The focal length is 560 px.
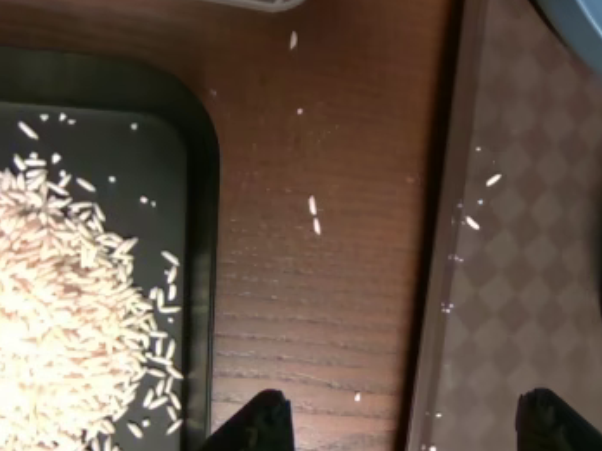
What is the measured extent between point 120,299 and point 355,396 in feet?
0.299

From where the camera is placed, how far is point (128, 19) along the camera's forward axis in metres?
0.195

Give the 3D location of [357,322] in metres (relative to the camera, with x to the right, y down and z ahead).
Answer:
(0.022, 0.037, 0.213)

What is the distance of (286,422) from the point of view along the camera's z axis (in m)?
0.096

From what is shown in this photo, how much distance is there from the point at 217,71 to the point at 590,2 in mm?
150

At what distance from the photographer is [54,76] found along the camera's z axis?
0.190 metres

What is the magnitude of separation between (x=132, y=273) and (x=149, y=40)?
0.078 metres

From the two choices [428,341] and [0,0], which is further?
[428,341]

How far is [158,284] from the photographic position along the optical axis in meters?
0.199

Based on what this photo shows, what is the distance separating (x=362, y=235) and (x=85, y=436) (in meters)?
0.114

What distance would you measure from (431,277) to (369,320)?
2.9cm

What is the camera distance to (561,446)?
67mm

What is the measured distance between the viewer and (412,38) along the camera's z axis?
207mm

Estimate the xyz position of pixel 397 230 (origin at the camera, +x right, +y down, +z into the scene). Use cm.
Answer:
(3.7, 0.2, 21.2)

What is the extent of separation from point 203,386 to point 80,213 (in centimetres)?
7.0

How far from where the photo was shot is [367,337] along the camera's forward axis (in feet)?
0.702

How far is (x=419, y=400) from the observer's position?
0.215 m

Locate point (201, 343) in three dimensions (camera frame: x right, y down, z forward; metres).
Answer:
(-0.033, 0.041, 0.203)

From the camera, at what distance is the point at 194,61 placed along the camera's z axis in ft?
0.652
